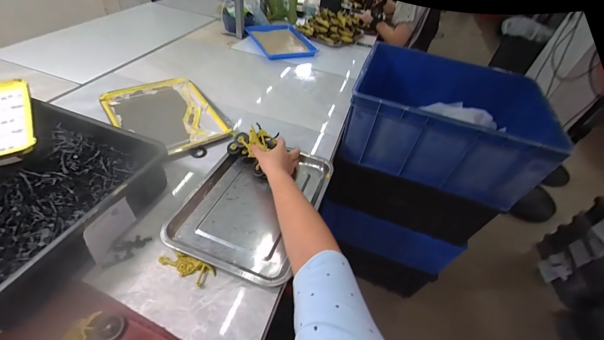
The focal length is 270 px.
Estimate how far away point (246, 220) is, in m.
0.578
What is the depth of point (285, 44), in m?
1.275
